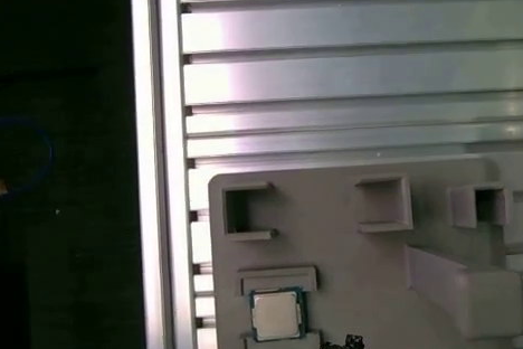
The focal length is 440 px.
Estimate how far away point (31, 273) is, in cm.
115.9
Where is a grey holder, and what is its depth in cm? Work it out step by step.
Position in the image: (482, 298)
Edge pixels: (455, 327), (471, 268)
Apparent size = √((471 - 455)² + (327 - 268)²) = 61 px
Actual size ≈ 2.8 cm
Distance from the camera = focal length · actual size / apparent size = 440 · 2.8 / 61 = 20.2 cm
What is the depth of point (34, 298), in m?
1.155
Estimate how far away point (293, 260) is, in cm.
32.7
